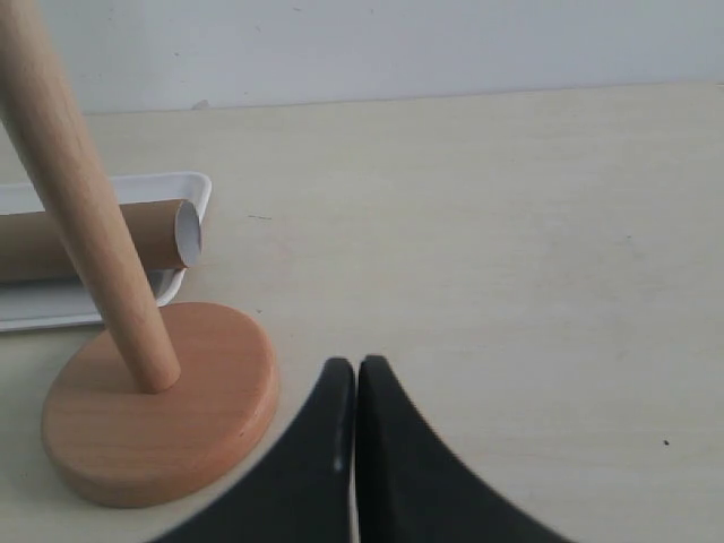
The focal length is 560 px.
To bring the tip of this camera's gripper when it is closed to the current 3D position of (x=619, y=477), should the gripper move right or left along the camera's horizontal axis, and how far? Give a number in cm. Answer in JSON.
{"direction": "right", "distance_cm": 12.4}

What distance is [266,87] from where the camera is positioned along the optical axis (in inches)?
25.73

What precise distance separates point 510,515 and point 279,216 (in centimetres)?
42.1

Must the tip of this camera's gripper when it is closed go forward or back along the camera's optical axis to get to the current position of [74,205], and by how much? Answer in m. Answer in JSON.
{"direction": "forward", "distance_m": 0.104}

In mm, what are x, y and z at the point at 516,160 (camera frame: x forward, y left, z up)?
(518, -144, 80)

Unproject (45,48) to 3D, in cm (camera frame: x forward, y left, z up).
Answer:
(19.5, 10.9, 6.9)

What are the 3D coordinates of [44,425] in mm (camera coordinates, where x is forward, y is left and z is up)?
(294, 165, -94)

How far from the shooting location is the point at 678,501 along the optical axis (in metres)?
0.257

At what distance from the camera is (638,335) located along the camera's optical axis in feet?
1.109

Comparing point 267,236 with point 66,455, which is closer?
point 66,455

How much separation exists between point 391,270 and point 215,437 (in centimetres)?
17.4

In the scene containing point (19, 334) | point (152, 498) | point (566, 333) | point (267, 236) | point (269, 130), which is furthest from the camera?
point (269, 130)

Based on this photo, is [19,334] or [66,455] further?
[19,334]

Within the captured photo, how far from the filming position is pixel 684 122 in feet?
1.798

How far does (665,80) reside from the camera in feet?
2.055

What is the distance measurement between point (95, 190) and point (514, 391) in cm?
23.5

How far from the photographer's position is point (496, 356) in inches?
13.12

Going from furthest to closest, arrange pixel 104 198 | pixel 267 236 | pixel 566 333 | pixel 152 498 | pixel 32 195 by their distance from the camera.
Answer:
pixel 32 195, pixel 267 236, pixel 566 333, pixel 152 498, pixel 104 198

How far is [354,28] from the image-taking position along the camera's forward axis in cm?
60.7

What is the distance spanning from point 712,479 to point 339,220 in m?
0.300

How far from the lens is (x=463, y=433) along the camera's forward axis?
0.294 meters

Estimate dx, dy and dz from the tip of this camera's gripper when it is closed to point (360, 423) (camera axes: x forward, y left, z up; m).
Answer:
(-0.025, 0.000, 0.002)

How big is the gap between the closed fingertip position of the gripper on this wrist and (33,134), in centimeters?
16.2

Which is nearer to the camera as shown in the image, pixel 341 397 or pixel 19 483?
pixel 341 397

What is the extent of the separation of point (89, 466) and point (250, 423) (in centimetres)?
7.8

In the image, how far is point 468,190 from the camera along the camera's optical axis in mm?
482

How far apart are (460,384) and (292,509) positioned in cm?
26.7
